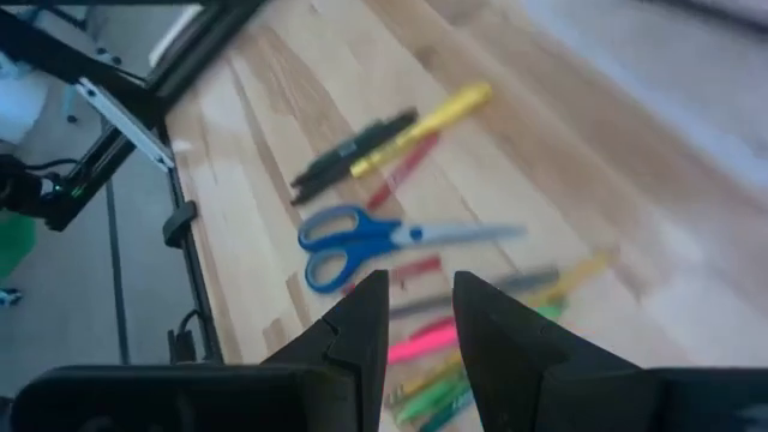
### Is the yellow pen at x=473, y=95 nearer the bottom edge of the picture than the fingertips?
No.

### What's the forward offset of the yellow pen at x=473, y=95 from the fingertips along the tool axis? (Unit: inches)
Around 9.1 in.

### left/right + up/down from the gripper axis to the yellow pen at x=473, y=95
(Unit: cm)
Right by 6.0 cm and up by 3.8 cm.

